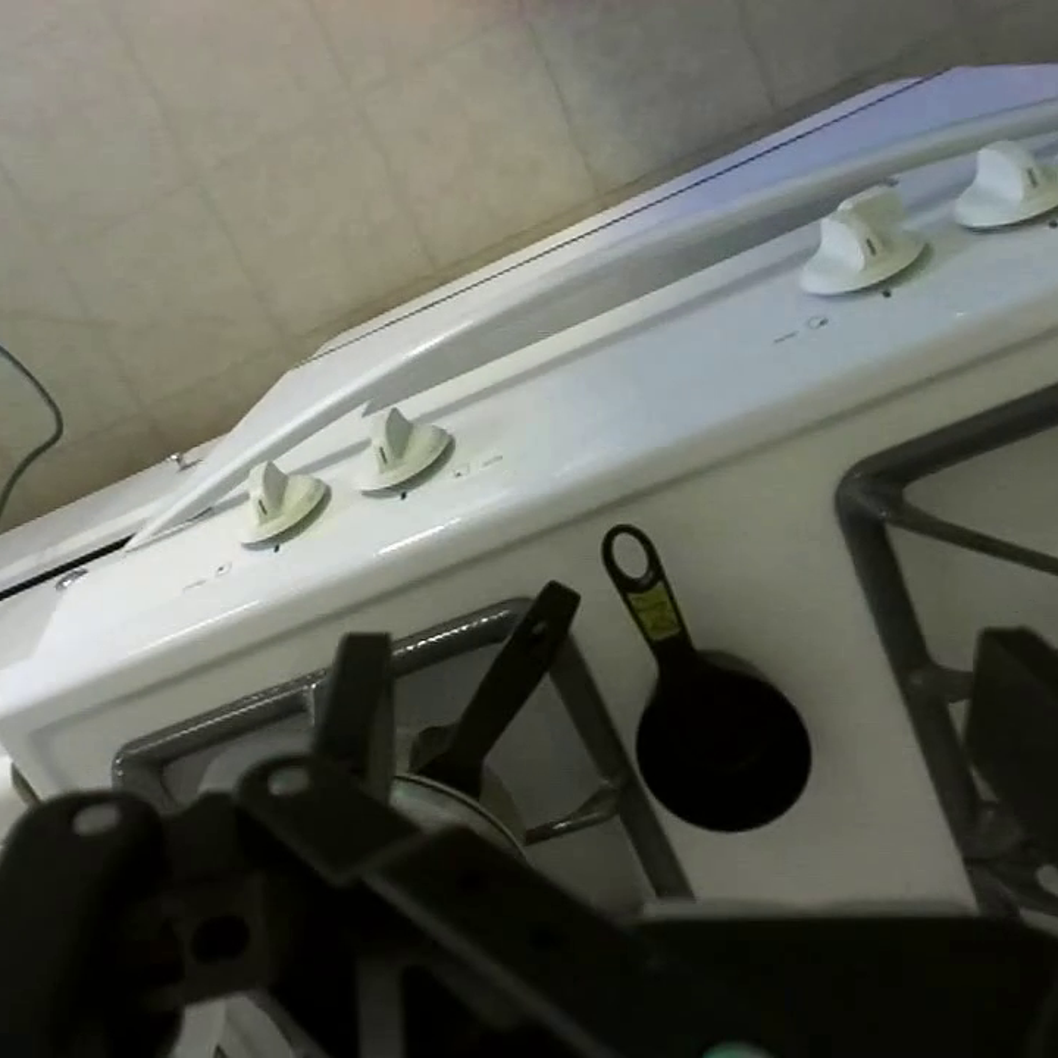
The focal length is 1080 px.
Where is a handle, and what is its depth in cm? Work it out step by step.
Location: (645, 589)
Opposite edges: (614, 526), (684, 666)
Size in the image = √((684 - 614)² + (666 - 526)²) = 157 px
Physical size ≈ 7.1 cm
Depth = focal length · physical size / size in the image = 1080 · 7.1 / 157 = 48.8 cm
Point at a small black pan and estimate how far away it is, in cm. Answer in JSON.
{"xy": [723, 744], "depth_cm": 50.3}
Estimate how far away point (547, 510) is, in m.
0.495
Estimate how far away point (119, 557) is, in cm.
65.9
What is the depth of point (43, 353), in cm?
147.1
